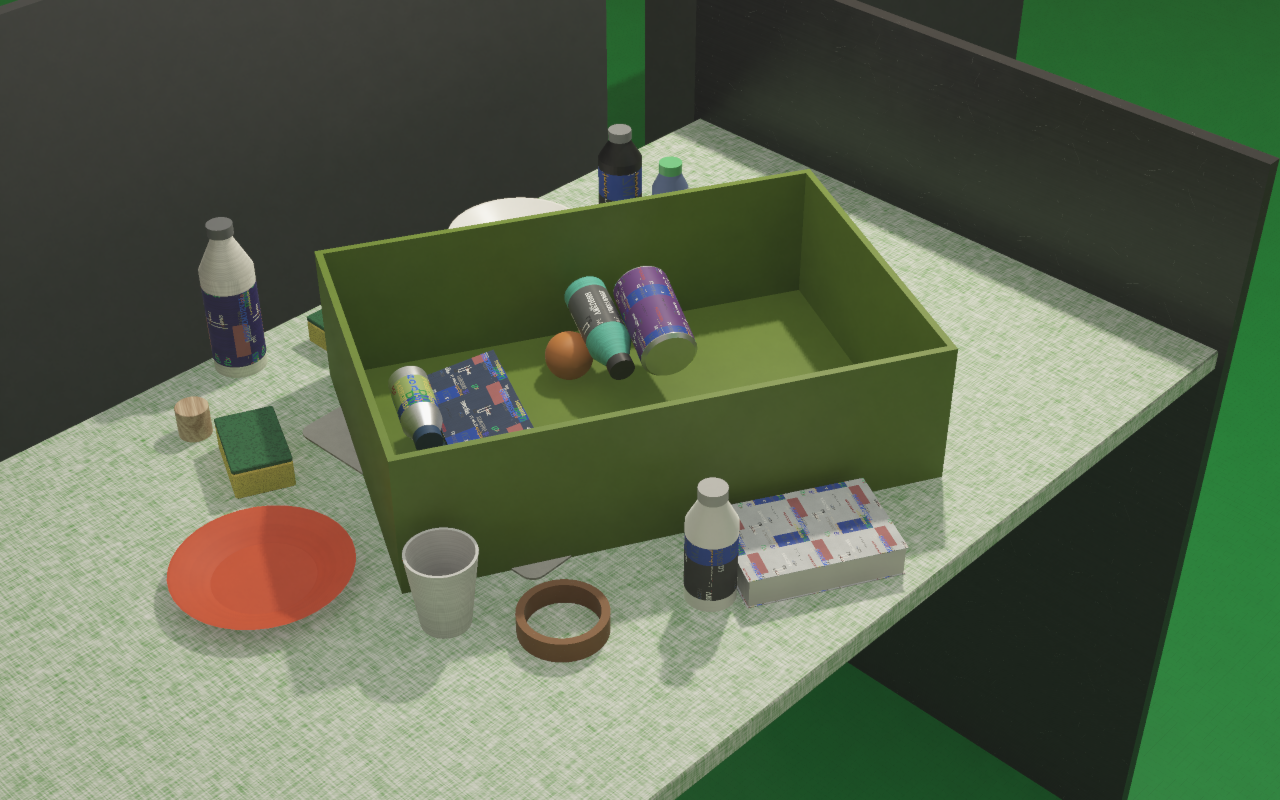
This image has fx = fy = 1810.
How far does the camera sit from the cup at 442,579? Tell me briefly.
=> Somewhere near 1.71 meters.
From where this photo was taken, how far away is the surface at 816,354? Tell me briefly.
=> Maybe 2.15 meters.
Which is further into the scene, the surface at 501,213 or the bottle at 231,303? Answer in a sentence.
=> I'd go with the surface at 501,213.
Which is further into the scene, the can at 655,321 or the surface at 145,374? Tell me briefly.
=> Looks like the surface at 145,374.
depth of the surface at 222,657
Tell me briefly.
=> Depth: 1.75 meters.
Distance of the surface at 205,72 from camera < 5 meters?
=> yes
